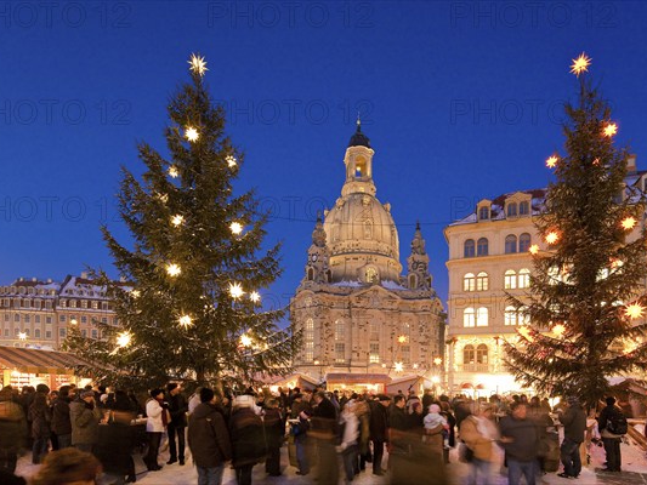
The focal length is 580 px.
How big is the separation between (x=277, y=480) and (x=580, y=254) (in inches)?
455

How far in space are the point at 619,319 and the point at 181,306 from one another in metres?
13.1

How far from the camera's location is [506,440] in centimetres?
1008

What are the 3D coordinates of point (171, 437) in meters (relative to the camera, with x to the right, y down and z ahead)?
(-3.61, 4.63, 13.91)

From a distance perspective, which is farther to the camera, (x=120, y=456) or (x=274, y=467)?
(x=274, y=467)

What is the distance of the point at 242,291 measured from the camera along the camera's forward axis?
57.2 ft

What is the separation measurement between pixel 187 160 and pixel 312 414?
9234mm

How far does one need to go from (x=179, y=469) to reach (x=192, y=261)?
549 centimetres

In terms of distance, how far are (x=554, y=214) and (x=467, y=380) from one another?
30.3 metres

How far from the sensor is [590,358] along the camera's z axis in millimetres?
17881

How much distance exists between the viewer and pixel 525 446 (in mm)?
10014

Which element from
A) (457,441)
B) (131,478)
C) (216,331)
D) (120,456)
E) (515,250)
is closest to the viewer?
(120,456)

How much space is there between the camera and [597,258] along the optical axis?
708 inches

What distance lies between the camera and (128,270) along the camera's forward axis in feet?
58.2

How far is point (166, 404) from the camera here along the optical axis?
13307 millimetres

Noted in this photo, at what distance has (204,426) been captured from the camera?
8.72 m

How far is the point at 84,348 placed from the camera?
55.2ft

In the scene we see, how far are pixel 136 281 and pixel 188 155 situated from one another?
4.18 m

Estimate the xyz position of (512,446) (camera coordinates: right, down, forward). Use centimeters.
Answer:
(326, 352, 1005)

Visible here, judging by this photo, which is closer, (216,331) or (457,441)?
(216,331)

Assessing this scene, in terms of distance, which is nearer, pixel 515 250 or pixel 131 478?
pixel 131 478

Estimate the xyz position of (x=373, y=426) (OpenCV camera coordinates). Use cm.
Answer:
(117, 434, 1380)

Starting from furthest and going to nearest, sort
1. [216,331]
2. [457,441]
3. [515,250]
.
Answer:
1. [515,250]
2. [457,441]
3. [216,331]
